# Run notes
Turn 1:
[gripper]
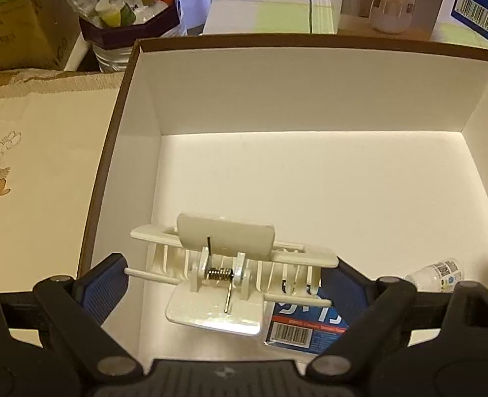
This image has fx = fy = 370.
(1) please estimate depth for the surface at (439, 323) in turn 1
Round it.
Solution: about 3 in
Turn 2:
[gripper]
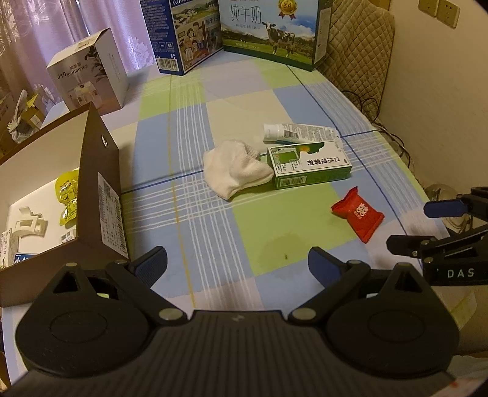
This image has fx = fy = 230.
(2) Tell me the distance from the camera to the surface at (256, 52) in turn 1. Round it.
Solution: about 10 in
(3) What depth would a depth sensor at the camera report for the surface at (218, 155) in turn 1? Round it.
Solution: about 13 in
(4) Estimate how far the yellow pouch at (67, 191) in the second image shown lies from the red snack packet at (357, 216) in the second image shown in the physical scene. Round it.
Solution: about 17 in
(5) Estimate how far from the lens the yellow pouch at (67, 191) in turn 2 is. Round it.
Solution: about 12 in
